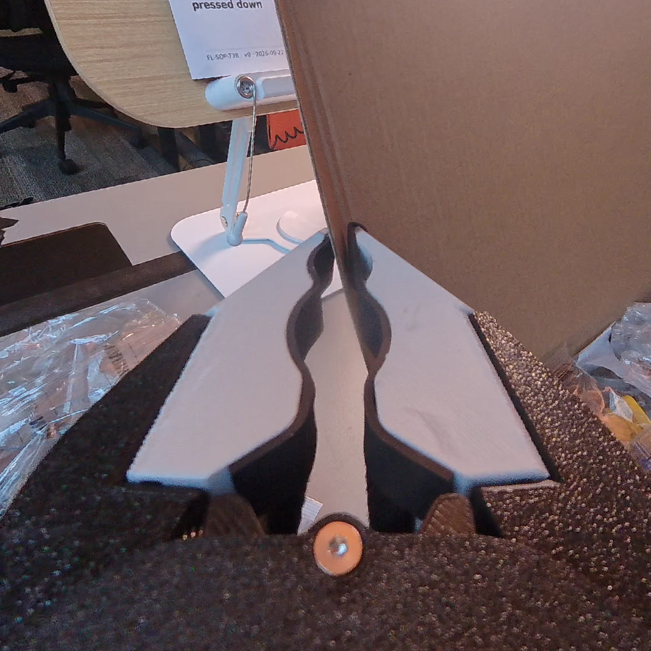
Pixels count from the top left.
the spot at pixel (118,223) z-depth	414 mm
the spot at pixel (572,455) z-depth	68 mm
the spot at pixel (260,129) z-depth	2128 mm
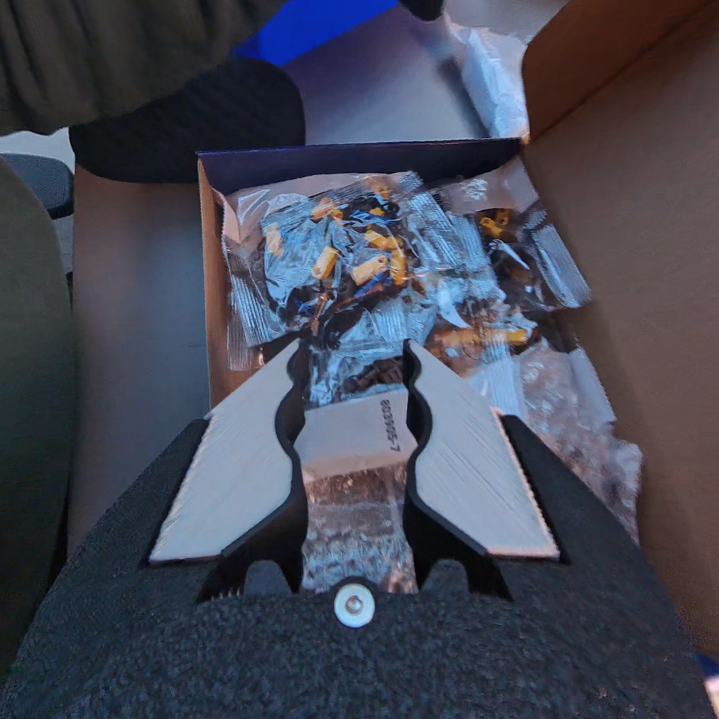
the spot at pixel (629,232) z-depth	196 mm
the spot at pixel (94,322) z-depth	247 mm
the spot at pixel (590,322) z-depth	215 mm
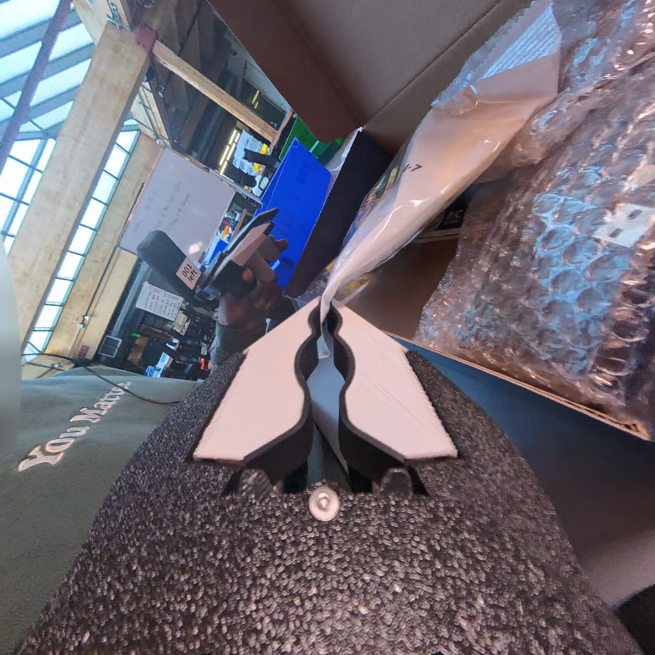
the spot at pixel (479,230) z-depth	157 mm
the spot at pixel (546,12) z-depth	127 mm
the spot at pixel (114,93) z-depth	4324 mm
